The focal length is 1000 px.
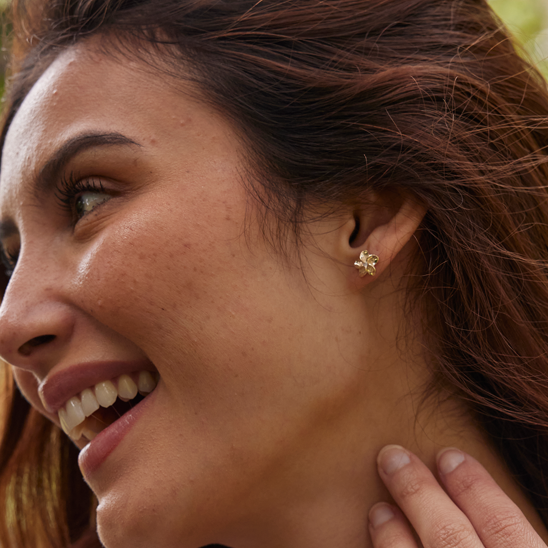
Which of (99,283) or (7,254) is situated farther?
(7,254)

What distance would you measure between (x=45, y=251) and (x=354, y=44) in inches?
24.1

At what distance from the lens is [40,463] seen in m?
2.17

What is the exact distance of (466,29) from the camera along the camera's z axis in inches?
71.0

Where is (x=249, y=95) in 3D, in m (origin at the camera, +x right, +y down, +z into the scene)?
(-0.04, -0.28, 1.62)

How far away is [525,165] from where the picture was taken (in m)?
1.73

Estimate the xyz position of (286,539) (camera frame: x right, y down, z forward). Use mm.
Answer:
(20, 447, 1656)

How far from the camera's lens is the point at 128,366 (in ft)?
5.14

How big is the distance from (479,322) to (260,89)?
539 mm

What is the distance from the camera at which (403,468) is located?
1.62m

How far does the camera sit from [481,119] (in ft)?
5.66

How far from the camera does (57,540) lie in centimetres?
220

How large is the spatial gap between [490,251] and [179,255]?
0.53 m

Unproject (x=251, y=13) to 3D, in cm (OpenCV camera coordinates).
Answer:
(-4, -43, 168)

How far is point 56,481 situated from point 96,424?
0.56m

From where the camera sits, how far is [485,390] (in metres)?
1.73

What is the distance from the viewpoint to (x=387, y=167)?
1.63 m

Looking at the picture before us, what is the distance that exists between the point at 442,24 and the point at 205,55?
1.43 feet

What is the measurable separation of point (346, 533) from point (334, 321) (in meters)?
0.37

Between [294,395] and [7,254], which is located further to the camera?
[7,254]
